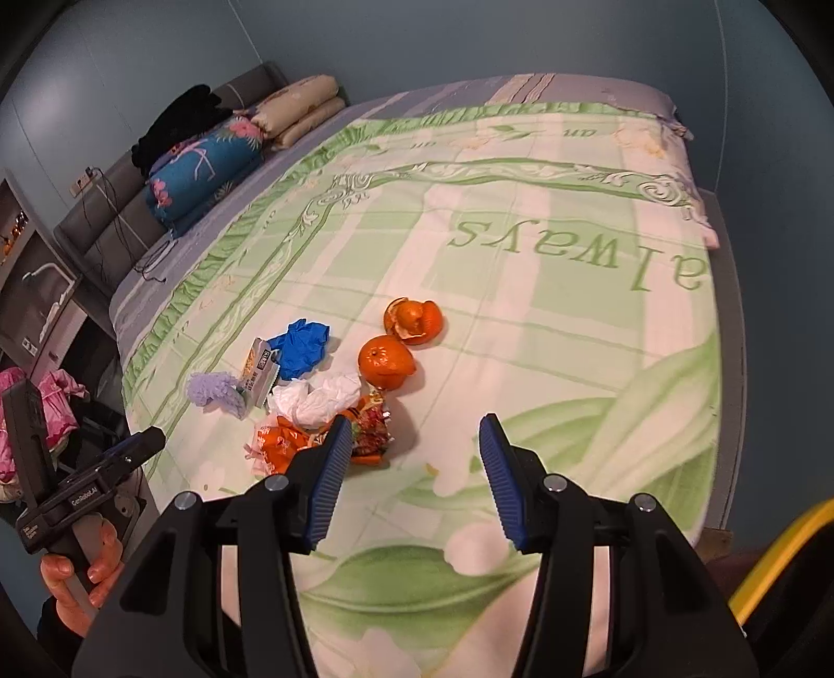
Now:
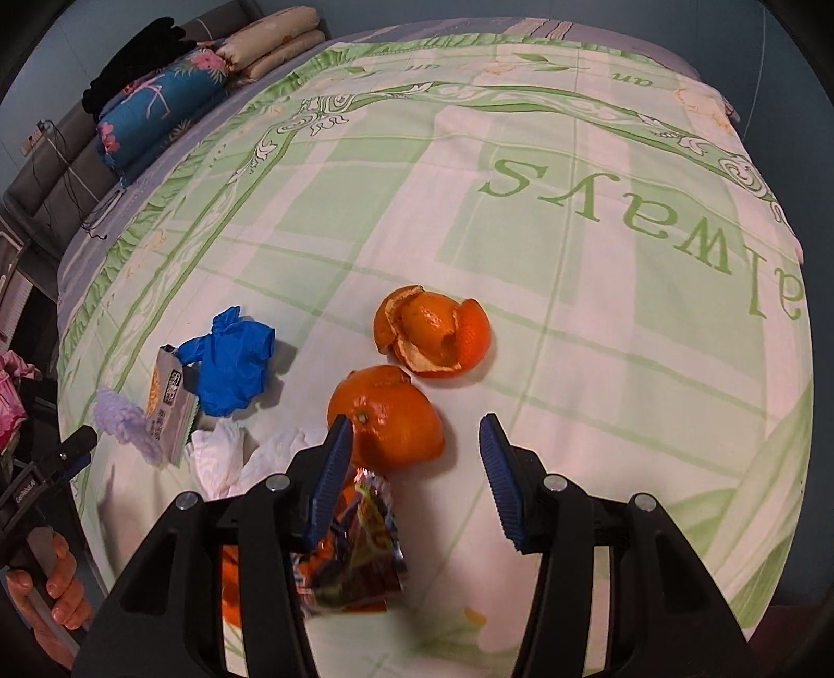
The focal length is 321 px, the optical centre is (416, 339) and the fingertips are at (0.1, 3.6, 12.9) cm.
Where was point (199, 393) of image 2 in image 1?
[281, 363]
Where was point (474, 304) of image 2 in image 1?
[431, 302]
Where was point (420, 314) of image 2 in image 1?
[405, 310]
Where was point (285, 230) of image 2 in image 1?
[331, 275]
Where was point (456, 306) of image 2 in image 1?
[421, 303]
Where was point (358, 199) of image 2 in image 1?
[377, 255]
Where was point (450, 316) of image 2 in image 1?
[419, 308]
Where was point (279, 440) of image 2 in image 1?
[329, 380]
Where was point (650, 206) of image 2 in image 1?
[558, 236]
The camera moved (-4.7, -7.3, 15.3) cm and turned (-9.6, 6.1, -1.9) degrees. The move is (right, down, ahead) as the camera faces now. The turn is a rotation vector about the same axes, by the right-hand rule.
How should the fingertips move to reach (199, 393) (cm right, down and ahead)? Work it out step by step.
In image 1: (281, 363)
Lens distortion: too large to triangulate
Depth by eye ≈ 18.8 cm
Right of the camera ≈ -15.4 cm
Down from the camera ≈ 3.9 cm
From the fingertips = (right, down, depth) − fingertips = (-15.4, 3.9, 18.8) − (0.1, 3.6, 12.9) = (-15.5, 0.3, 5.9) cm
Between the fingers? no
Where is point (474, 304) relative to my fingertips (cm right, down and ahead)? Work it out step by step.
In image 1: (431, 302)
Lens distortion: small
With the camera's turn undone = (431, 302) rotated by (9.6, -6.1, 1.9) degrees = (399, 246)
Shift in x = 399 − 474 = -75 px
Pixels from centre = 399 − 416 = -17 px
Depth = (focal length × move right − pixels from centre × move ahead) ÷ shift = (321 × (-4.7) − (-17) × 15.3) ÷ (-75) = (-1508.7 − (-260.1)) ÷ (-75) = -1248.6 ÷ (-75) = 16.6 cm
Right of the camera = (x − centre x) × depth ÷ focal length = (474 − 416) × 16.6 ÷ 321 = 3.0 cm
Down from the camera = (y − centre y) × depth ÷ focal length = (304 − 339) × 16.6 ÷ 321 = -1.8 cm
From the fingertips = (right, down, depth) − fingertips = (3.0, -1.8, 16.6) − (0.1, 3.6, 12.9) = (2.9, -5.4, 3.7) cm
Between the fingers? no
